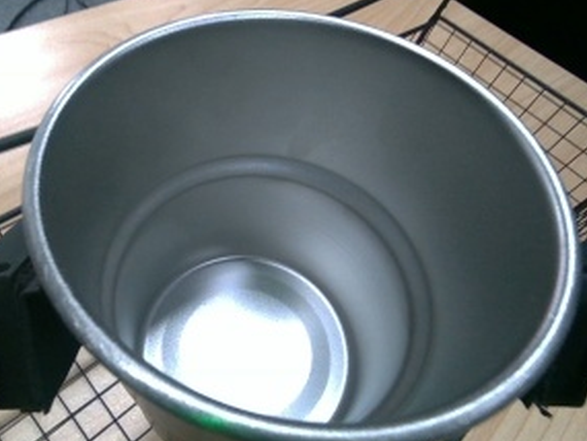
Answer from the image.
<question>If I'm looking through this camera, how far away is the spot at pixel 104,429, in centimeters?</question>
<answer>18.1 cm.</answer>
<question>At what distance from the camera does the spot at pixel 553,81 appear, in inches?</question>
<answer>17.3 in.</answer>
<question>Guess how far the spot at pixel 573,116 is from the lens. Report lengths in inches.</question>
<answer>16.4 in.</answer>
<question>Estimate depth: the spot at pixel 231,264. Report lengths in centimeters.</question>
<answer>12.3 cm.</answer>
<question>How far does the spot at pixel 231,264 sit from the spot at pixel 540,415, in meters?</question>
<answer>0.207 m.</answer>
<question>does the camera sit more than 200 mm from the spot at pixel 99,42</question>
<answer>Yep.</answer>
